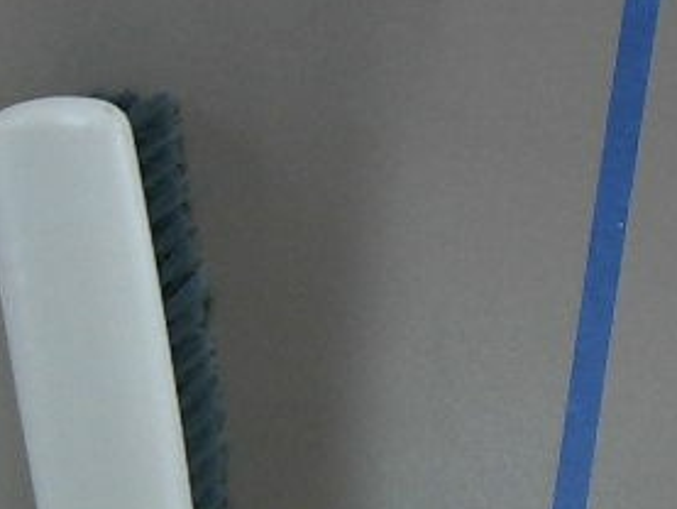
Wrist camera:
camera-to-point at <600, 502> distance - 0.328 m
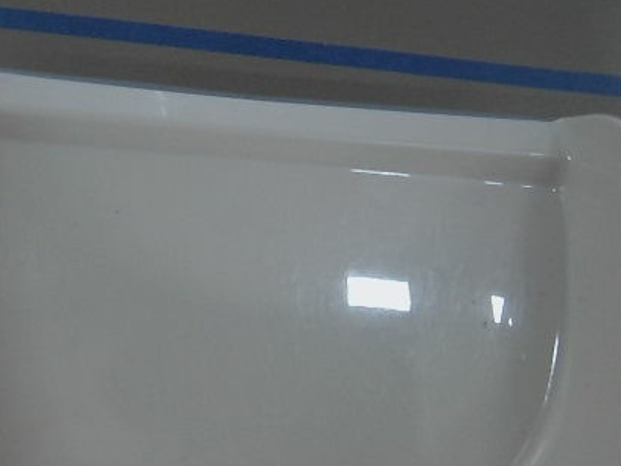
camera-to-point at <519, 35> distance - 0.317 m
